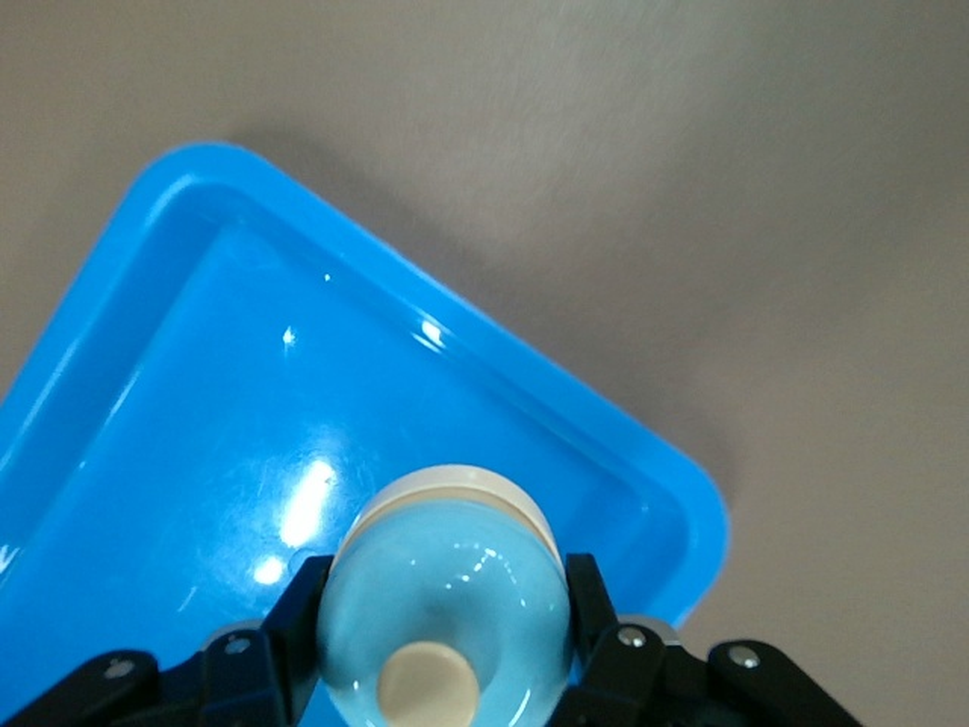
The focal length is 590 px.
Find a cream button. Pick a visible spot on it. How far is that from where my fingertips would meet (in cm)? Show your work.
Where the fingertips would meet: pixel (449, 579), depth ~ 16.4 cm
Cream button: pixel (429, 686), depth ~ 11.1 cm
Ahead = object depth - fingertip depth = 11.1 - 16.4 = -5.3 cm
Right of the fingertips ~ 0.0 cm
Down from the fingertips ~ 0.1 cm
Distance = sqrt(ahead**2 + right**2 + down**2) = sqrt((-5.3)**2 + 0.0**2 + 0.1**2) = 5.3 cm
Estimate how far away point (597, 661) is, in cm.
10.5
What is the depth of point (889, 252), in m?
0.24
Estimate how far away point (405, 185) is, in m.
0.24
